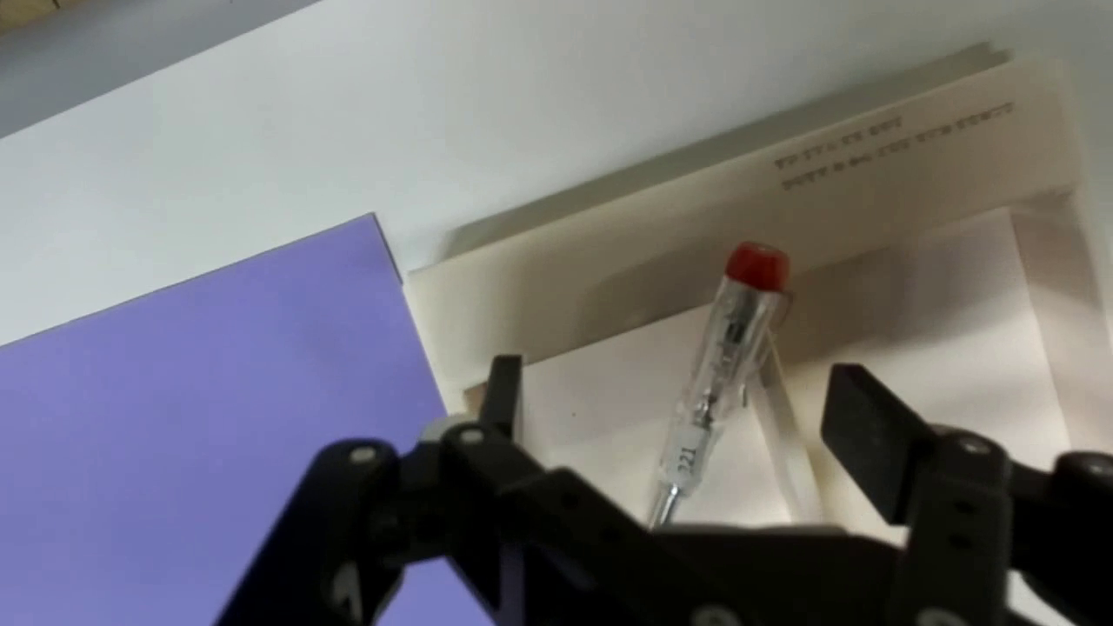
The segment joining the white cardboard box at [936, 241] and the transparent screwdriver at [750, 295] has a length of 7.7 centimeters.
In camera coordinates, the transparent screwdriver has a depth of 15.9 centimeters.
